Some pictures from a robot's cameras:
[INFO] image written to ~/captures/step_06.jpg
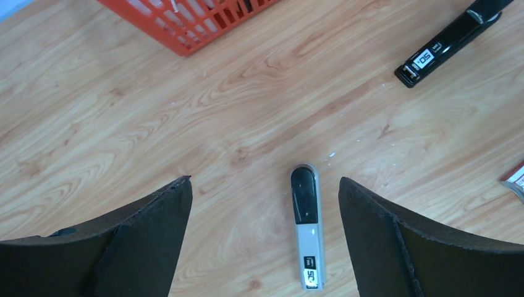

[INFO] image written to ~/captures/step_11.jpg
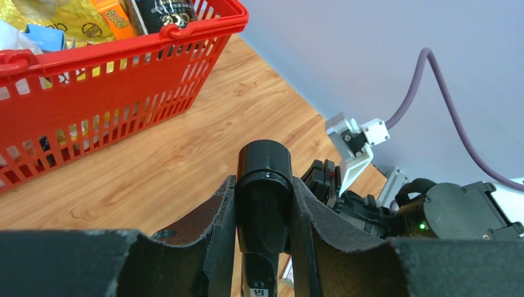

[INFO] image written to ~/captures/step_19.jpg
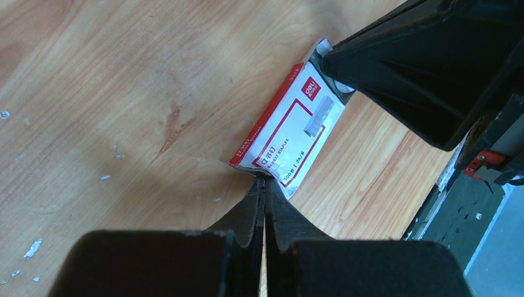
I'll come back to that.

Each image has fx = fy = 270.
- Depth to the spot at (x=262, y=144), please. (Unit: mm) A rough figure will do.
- Approx. 141 millimeters
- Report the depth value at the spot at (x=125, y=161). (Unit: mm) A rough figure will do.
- Approx. 119 millimeters
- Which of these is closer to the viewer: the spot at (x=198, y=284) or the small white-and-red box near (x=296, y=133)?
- The spot at (x=198, y=284)
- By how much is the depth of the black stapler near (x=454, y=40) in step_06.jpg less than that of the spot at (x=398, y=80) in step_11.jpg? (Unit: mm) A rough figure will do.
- 350 millimeters
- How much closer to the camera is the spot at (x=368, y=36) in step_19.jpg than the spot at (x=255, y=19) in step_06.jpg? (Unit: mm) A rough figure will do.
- 272 millimeters
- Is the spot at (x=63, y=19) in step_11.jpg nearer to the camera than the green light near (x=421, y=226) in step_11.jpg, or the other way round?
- The green light near (x=421, y=226) in step_11.jpg
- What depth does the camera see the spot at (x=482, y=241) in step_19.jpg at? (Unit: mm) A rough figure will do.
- Approx. 297 millimeters
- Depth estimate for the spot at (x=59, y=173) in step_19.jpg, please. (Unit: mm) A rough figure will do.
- Approx. 108 millimeters
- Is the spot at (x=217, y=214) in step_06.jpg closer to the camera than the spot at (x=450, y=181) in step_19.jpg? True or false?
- False
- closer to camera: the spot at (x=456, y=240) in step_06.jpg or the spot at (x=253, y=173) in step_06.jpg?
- The spot at (x=456, y=240) in step_06.jpg
